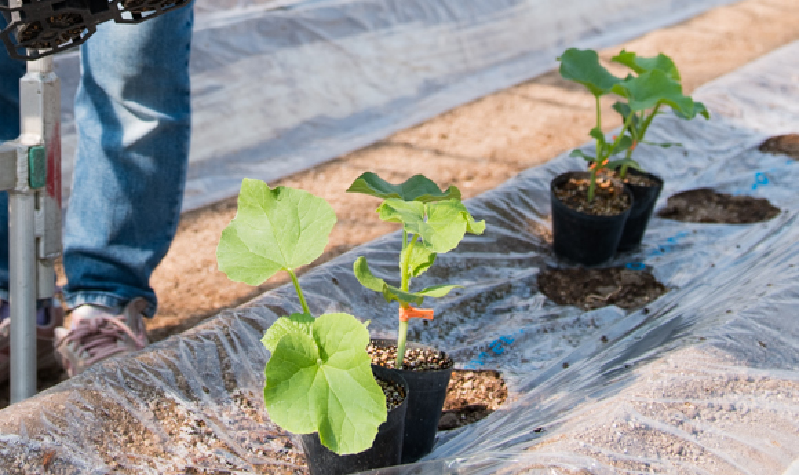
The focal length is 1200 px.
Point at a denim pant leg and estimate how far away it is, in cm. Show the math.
Position in the image: (127, 160)
Edge pixels: (108, 306), (152, 19)
Apparent size = √((152 − 108)² + (306 − 19)²) = 290 px
Actual size ≈ 35.2 cm
Distance from the camera = focal length × actual size / apparent size = 1200 × 35.2 / 290 = 145.7 cm
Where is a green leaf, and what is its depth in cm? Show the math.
Position in the image: (327, 384)
Edge pixels: (312, 326), (351, 452)
Apparent size = √((351 − 312)² + (452 − 326)²) = 132 px
Actual size ≈ 11.8 cm
Distance from the camera = focal length × actual size / apparent size = 1200 × 11.8 / 132 = 107.3 cm
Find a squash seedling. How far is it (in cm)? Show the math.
Position in the image: (302, 339)
Edge pixels: (252, 179), (349, 452)
Apparent size = √((349 − 252)² + (452 − 179)²) = 290 px
Actual size ≈ 26.2 cm
Distance from the camera = focal length × actual size / apparent size = 1200 × 26.2 / 290 = 108.4 cm
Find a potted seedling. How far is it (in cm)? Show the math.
Position in the image: (416, 256)
Edge pixels: (413, 176), (419, 457)
Apparent size = √((419 − 413)² + (457 − 176)²) = 281 px
Actual size ≈ 28.5 cm
Distance from the camera = focal length × actual size / apparent size = 1200 × 28.5 / 281 = 121.7 cm
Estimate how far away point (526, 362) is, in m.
1.483
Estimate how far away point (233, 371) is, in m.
1.353
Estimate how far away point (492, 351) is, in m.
1.496
